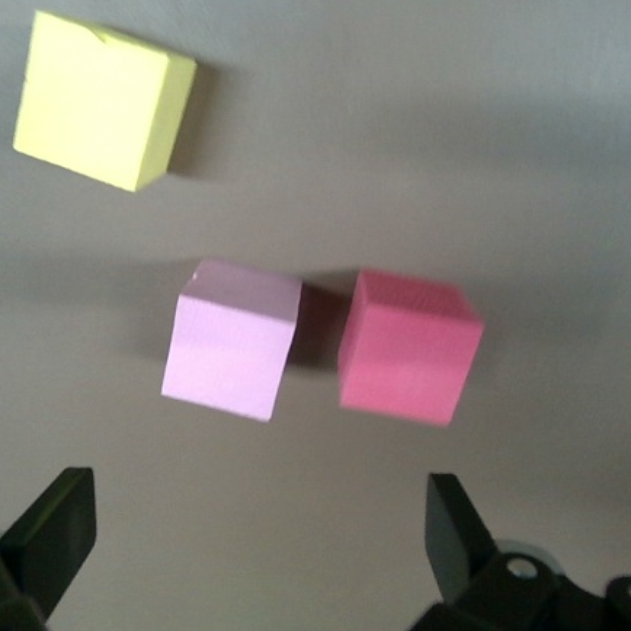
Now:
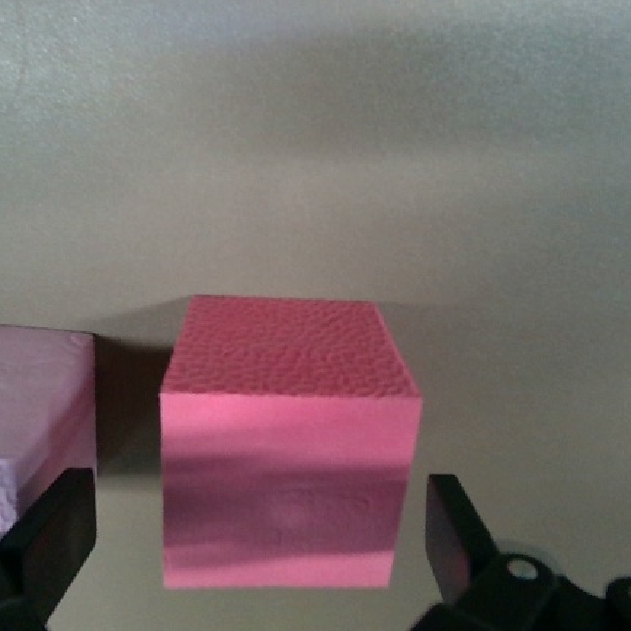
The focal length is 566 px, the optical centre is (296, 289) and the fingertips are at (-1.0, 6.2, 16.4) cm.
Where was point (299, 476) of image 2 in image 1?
[417, 356]
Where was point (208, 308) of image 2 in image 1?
[372, 274]
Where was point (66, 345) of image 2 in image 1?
[292, 282]
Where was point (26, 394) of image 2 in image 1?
[284, 300]
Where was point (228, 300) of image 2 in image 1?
[380, 271]
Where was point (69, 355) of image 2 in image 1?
[295, 287]
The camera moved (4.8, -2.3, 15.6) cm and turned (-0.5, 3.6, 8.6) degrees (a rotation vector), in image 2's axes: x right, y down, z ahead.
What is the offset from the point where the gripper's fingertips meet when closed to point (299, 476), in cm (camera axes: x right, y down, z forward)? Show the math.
Match in image 1: (417, 356)
Lens distortion: small
Corrected for the turn = (417, 356) rotated by (0.5, -3.6, -8.6) degrees = (388, 334)
Parallax in y = 334 - 476 = -142 px
Pixels from centre = 334 - 289 = 45 px
Depth = (focal length * move down - pixels from centre * move ahead) / parallax = (566 * (-2.3) - 45 * 15.6) / (-142) = (-1301.8 - 702) / (-142) = -2003.8 / (-142) = 14.1 cm
Right of the camera = (x - centre x) * depth / focal length = (299 - 296) * 14.1 / 566 = 0.1 cm
Down from the camera = (y - centre y) * depth / focal length = (476 - 289) * 14.1 / 566 = 4.7 cm
Offset = (right, down, depth) - fingertips = (0.1, 4.7, 14.1) - (-1.0, 6.2, 16.4) = (1.1, -1.5, -2.3) cm
Between the fingers? maybe
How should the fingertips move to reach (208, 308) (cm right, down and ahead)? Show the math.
Match in image 1: (372, 274)
Lens distortion: small
Corrected for the turn = (372, 274) rotated by (0.5, -3.6, -8.6) degrees = (333, 261)
Parallax in x = 333 - 208 = 125 px
Pixels from centre = 333 - 296 = 37 px
Depth = (focal length * move right - pixels from centre * move ahead) / parallax = (566 * 4.8 - 37 * 15.6) / 125 = (2716.8 - 577.2) / 125 = 2139.6 / 125 = 17.1 cm
Right of the camera = (x - centre x) * depth / focal length = (208 - 296) * 17.1 / 566 = -2.7 cm
Down from the camera = (y - centre y) * depth / focal length = (308 - 289) * 17.1 / 566 = 0.6 cm
Offset = (right, down, depth) - fingertips = (-2.7, 0.6, 17.1) - (-1.0, 6.2, 16.4) = (-1.7, -5.6, 0.7) cm
Between the fingers? no
